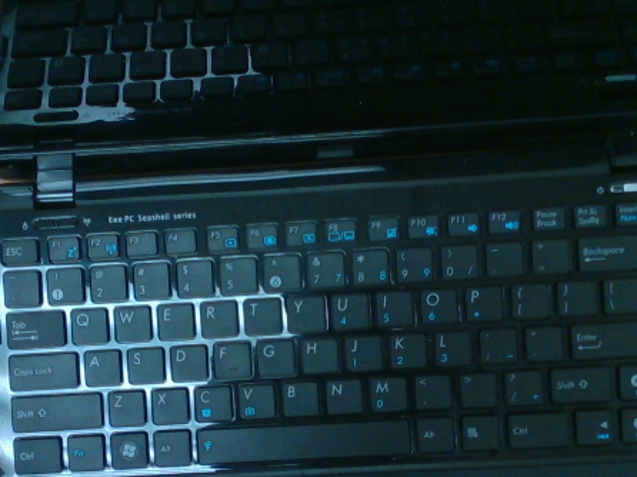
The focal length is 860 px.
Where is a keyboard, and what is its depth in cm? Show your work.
Location: (484, 322)
Edges: (344, 186), (355, 465)
Size in the image = √((355 - 344)² + (465 - 186)²) = 279 px
Actual size ≈ 11.5 cm
Distance = focal length · actual size / size in the image = 860 · 11.5 / 279 = 35.4 cm
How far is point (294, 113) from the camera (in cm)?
36.3
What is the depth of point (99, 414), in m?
0.358
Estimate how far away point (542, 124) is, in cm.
36.3
